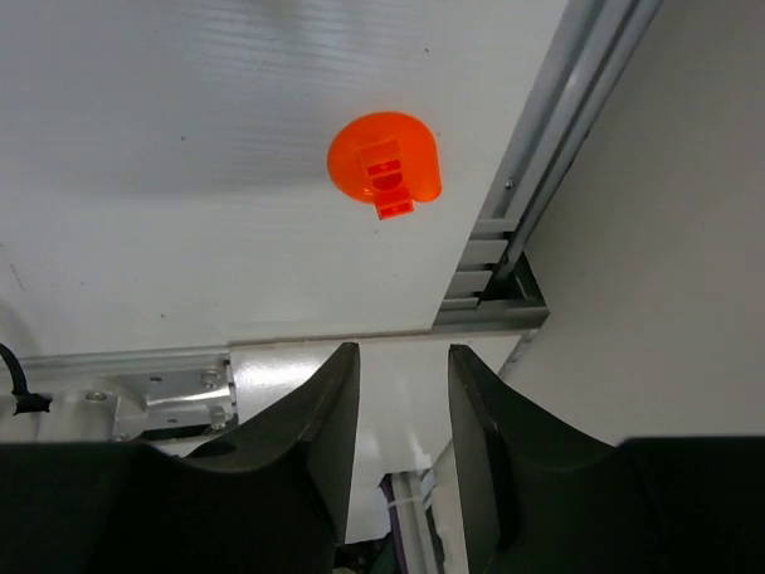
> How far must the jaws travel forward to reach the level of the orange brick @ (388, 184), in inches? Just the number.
3.4
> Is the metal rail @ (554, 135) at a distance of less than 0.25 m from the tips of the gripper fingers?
Yes
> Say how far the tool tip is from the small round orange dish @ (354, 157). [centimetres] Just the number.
9.1
